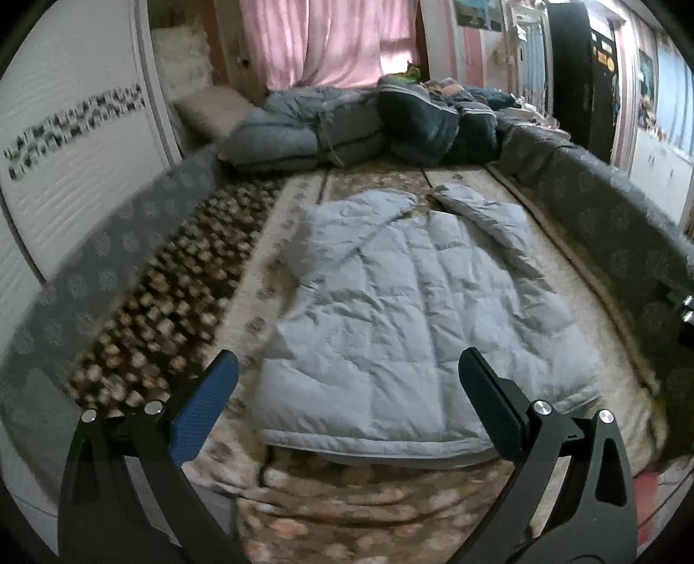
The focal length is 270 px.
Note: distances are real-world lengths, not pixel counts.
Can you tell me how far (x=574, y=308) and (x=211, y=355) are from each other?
79.6 centimetres

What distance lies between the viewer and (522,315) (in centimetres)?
41.9

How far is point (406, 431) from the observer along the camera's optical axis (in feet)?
0.97

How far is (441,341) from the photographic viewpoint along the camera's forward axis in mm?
396

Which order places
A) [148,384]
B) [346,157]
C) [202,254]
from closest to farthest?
[148,384] → [202,254] → [346,157]

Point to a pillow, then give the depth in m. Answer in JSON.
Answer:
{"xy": [213, 109], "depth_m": 1.375}

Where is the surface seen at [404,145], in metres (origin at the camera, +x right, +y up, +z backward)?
(0.254, 0.576, -1.050)

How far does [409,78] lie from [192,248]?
194.3cm

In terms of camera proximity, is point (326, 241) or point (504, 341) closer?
point (504, 341)

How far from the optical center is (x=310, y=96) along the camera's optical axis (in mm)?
1220

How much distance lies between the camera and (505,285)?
483 mm

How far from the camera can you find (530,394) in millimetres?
293

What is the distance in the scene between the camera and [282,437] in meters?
0.31

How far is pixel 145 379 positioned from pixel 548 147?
4.535 feet

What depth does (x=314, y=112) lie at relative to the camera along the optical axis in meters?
1.18

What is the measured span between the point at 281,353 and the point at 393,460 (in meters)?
0.24

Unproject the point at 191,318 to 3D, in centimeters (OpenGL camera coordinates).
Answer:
(-39.2, -10.1, -58.8)

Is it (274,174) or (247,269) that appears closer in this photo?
(247,269)

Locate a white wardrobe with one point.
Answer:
[78, 143]
